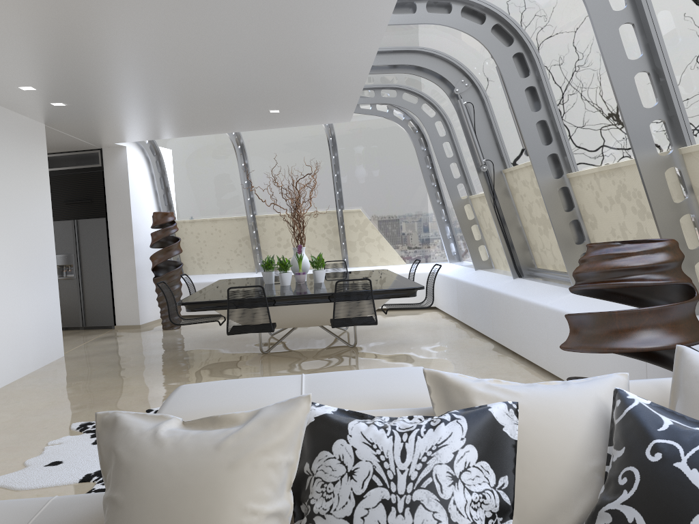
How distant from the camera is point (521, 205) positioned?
20.9ft

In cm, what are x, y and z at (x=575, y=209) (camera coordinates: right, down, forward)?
(192, -44, 515)

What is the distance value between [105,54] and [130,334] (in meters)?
5.20

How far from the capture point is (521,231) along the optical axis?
661 centimetres

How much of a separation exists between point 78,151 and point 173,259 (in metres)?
2.36

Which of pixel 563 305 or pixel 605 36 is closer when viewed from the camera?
pixel 605 36

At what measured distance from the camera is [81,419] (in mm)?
4796

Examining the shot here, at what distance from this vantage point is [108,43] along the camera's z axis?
4.62 metres

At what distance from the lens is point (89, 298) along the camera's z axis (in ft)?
32.2

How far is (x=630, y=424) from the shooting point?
1441 millimetres

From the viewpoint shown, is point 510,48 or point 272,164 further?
point 272,164

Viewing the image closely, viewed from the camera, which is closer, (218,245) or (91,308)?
(91,308)

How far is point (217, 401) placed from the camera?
1.93 m

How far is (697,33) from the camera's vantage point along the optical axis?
319 cm

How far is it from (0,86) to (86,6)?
2.38 metres

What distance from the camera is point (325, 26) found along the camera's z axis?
453cm

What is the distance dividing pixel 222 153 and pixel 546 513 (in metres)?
9.49

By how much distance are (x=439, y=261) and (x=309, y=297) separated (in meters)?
4.74

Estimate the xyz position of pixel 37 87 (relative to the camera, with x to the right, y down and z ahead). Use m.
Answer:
(-2.97, -1.66, 5.77)

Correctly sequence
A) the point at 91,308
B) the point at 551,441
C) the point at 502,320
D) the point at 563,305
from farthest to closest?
the point at 91,308, the point at 502,320, the point at 563,305, the point at 551,441

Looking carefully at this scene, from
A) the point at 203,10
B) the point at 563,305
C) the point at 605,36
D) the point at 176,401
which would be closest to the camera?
the point at 176,401

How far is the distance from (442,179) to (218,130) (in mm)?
3498

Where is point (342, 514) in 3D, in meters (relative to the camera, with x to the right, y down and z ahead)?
(-0.02, 0.56, 1.35)
